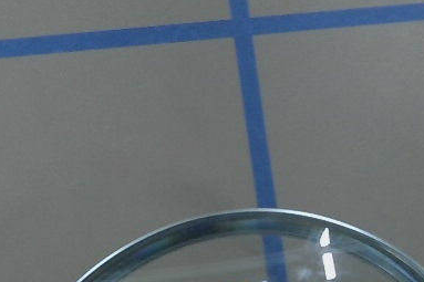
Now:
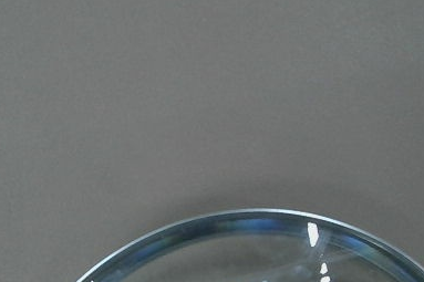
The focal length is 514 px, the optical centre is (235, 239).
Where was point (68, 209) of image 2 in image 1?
out of view
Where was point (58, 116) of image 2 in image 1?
out of view
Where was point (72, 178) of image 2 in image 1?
out of view
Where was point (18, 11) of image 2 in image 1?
out of view
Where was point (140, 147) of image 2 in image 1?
out of view
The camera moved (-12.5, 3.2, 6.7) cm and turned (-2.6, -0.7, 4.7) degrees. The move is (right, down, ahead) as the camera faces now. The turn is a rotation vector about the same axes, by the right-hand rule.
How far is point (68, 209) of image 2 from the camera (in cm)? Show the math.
Same point in image 1: out of view, so can't triangulate
Depth by eye ≈ 19.2 cm
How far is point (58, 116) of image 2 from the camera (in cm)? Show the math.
Same point in image 1: out of view, so can't triangulate
Depth by eye ≈ 19.3 cm
